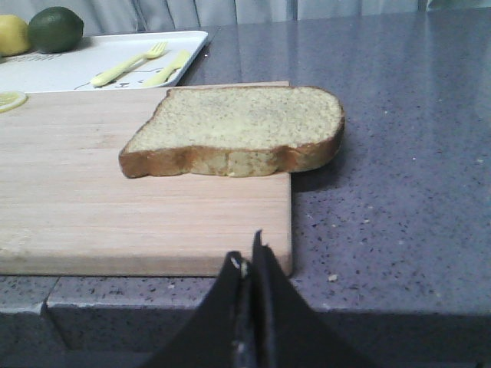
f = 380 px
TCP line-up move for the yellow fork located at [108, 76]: 168 mm left; 22 mm up
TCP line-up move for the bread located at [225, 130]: 16 mm left; 10 mm up
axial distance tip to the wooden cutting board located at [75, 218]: 94 mm
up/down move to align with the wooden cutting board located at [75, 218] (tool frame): 27 mm down
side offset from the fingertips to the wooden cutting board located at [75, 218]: 98 mm left
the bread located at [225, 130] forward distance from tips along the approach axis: 151 mm
